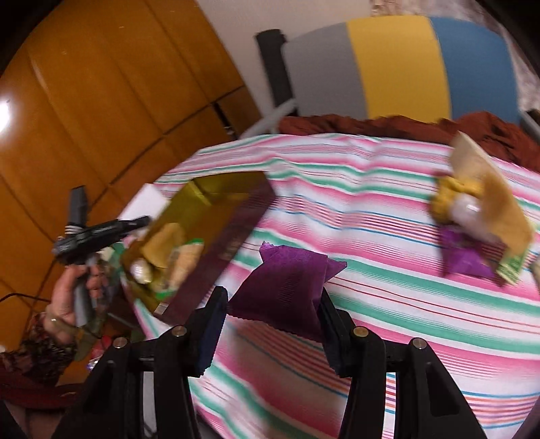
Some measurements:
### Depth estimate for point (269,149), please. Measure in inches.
19.8 inches

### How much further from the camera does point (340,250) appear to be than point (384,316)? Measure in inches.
2.9 inches

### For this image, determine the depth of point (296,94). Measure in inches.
34.4 inches

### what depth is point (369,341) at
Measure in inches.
2.7 inches

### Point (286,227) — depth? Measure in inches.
11.5 inches

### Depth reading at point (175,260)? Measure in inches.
12.5 inches

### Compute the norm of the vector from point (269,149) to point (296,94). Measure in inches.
25.2 inches

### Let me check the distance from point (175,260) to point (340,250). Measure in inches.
9.9 inches

